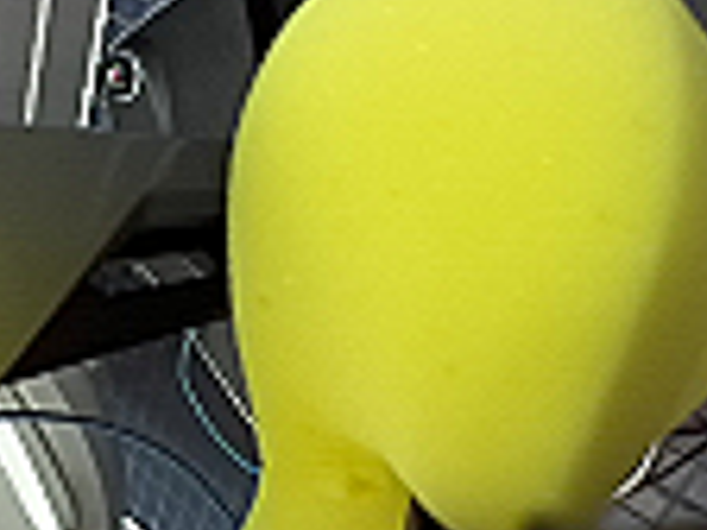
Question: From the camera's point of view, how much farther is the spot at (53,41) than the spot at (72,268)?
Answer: Estimated 0.860 metres.

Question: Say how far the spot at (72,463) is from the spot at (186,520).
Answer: That's roughly 0.574 metres.

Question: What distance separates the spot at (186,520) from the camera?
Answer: 1.097 metres, roughly.

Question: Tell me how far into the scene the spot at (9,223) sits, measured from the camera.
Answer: Roughly 0.153 metres.

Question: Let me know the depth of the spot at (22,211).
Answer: Approximately 0.157 metres.

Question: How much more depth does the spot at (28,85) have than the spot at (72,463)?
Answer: Something like 0.451 metres.

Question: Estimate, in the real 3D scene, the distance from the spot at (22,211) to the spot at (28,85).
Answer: 1.087 metres or so.

